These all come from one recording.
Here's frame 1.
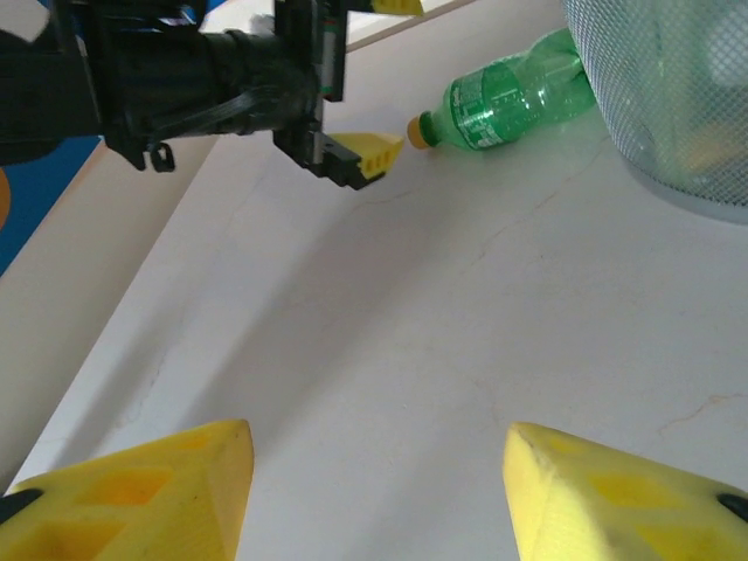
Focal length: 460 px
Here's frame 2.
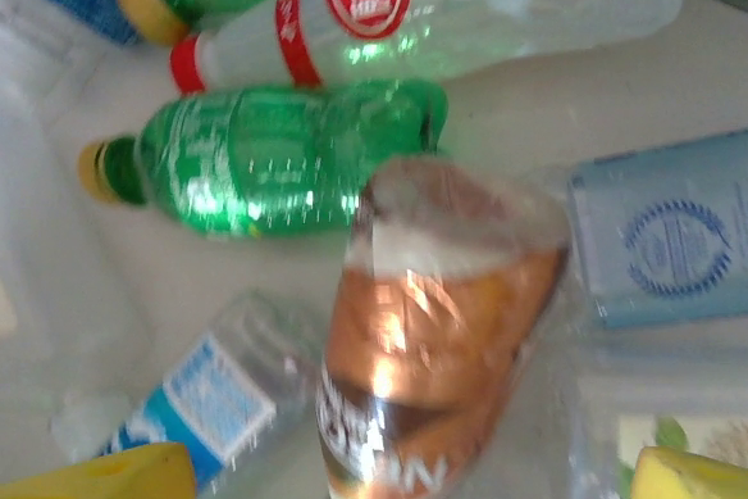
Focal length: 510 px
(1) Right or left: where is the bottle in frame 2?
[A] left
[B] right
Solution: A
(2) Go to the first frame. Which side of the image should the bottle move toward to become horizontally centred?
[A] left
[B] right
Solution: A
